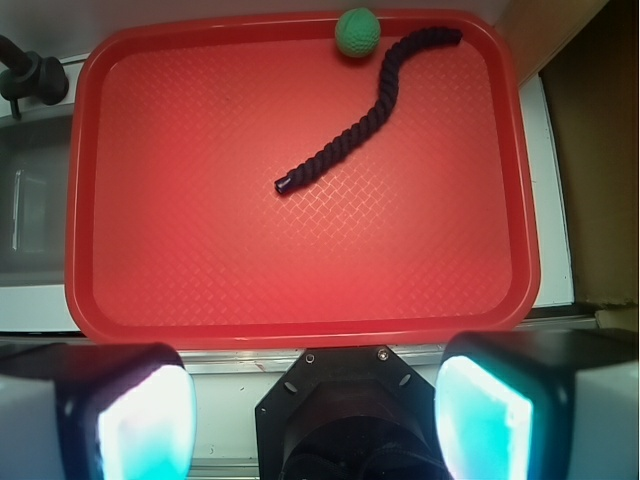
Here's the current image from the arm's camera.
I want to know how far the point at <483, 105> is from the camera. -> 11.7 in
Say the depth of the point at <238, 104>. -> 11.9 in
Depth estimate for the point at <467, 200>, please. -> 11.4 in
How far does the point at <235, 84> lie from the point of view of this shot? -> 12.0 in
